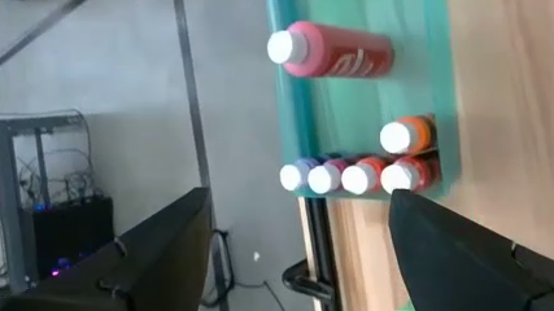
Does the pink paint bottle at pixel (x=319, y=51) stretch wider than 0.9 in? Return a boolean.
True
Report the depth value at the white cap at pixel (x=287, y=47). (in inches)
13.8 in.
